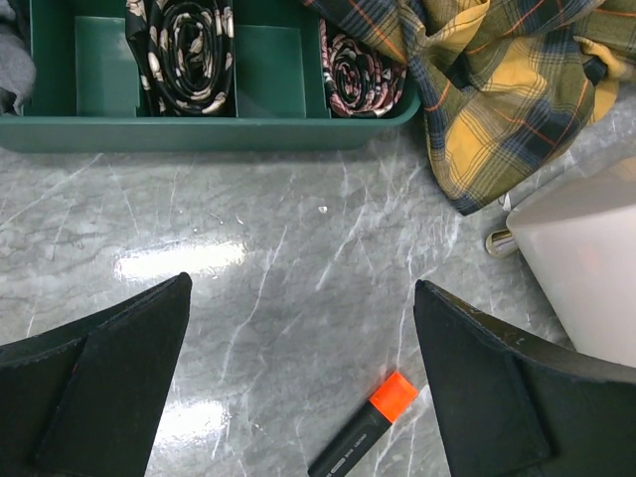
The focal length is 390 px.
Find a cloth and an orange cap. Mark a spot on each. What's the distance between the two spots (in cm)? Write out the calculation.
Cloth: at (180, 39), depth ≈ 27.5 cm
Orange cap: at (394, 397), depth ≈ 30.9 cm
Offset across the image ≈ 31.2 cm
Depth offset = 30.9 − 27.5 = 3.4 cm
Straight-line distance = √(offset across the image² + depth offset²) = √(31.2² + 3.4²) = 31.4 cm
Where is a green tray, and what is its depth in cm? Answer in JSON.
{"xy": [84, 108], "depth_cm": 29.3}
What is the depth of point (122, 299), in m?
0.29
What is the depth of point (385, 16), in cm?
24.3
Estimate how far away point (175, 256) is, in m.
0.30
